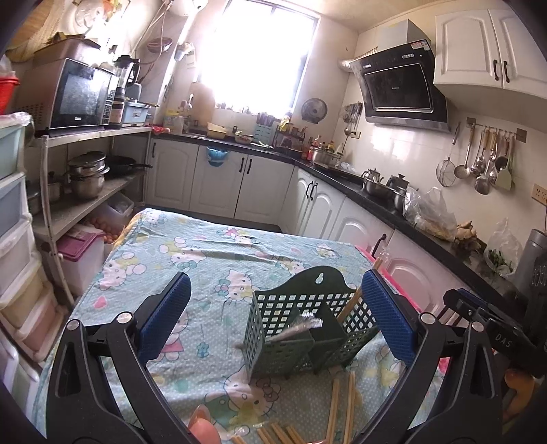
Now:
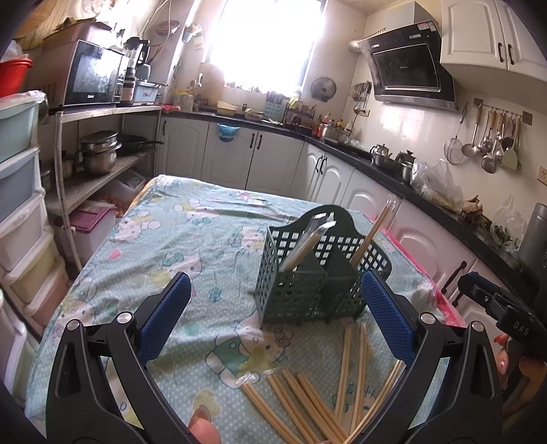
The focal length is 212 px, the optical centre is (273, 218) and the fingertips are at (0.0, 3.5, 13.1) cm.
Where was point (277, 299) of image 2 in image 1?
[265, 357]
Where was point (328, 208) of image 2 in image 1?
[317, 269]
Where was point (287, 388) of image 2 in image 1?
[275, 439]
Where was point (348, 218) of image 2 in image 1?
[338, 275]
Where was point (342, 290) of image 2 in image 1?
[331, 348]
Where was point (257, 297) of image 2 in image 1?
[245, 351]
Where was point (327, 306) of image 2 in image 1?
[316, 359]
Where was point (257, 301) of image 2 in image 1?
[245, 355]
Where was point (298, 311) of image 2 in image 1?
[287, 368]
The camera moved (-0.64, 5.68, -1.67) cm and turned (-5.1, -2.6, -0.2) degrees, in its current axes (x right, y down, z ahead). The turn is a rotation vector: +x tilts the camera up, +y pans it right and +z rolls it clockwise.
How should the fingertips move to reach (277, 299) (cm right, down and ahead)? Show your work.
Match in image 1: (265, 357)
Lens distortion: too large to triangulate
Estimated depth ≈ 24.4 cm
Right of the camera ≈ 0.5 cm
Down from the camera ≈ 9.9 cm
Offset = (right, down, depth) - fingertips = (0.5, 9.9, 24.4) - (0.0, 3.5, 13.1) = (0.5, 6.4, 11.3) cm
If I closed now, would that point be between the fingertips? no
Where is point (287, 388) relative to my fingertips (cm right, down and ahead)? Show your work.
Match in image 1: (275, 439)
Lens distortion: too large to triangulate
Estimated depth ≈ 18.5 cm
Right of the camera ≈ 1.6 cm
Down from the camera ≈ 19.8 cm
Offset = (right, down, depth) - fingertips = (1.6, 19.8, 18.5) - (0.0, 3.5, 13.1) = (1.6, 16.3, 5.4) cm
If I closed now, would that point be between the fingertips? no
